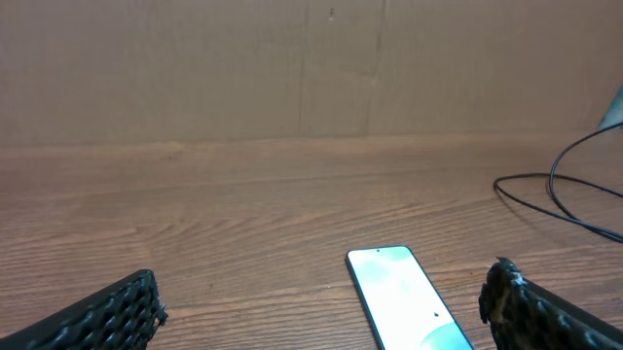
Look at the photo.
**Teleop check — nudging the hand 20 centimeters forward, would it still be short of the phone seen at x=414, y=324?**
no

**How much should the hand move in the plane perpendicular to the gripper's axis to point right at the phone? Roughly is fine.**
right by 9 centimeters, down by 17 centimeters

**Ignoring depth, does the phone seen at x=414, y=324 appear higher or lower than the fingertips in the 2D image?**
lower

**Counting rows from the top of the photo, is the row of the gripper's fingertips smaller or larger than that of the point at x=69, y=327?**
smaller

